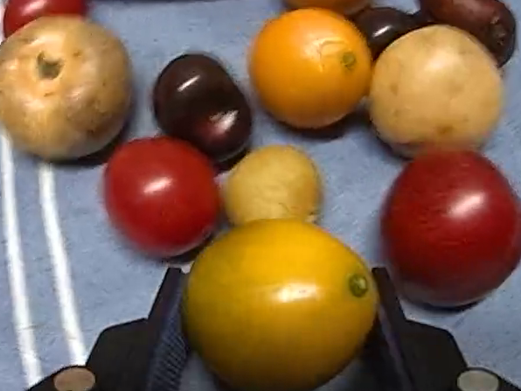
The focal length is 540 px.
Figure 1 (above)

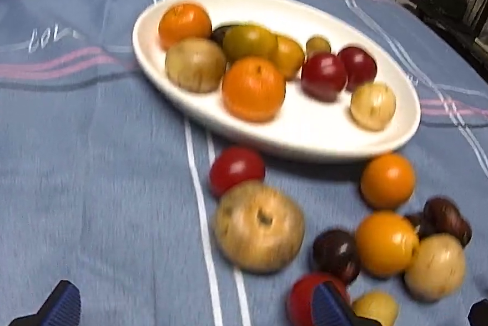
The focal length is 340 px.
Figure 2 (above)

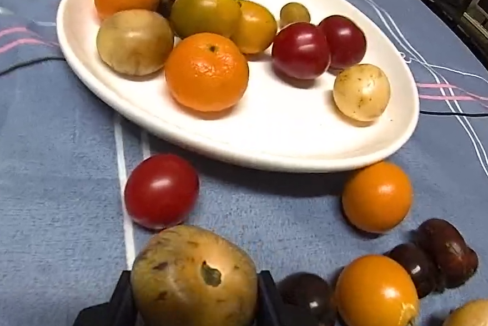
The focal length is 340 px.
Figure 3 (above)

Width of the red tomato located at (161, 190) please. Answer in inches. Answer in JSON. {"result_in": 1.1}
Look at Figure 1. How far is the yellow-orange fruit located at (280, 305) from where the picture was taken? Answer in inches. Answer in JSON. {"result_in": 3.7}
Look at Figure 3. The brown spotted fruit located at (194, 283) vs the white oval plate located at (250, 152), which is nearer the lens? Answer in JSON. {"result": "brown spotted fruit"}
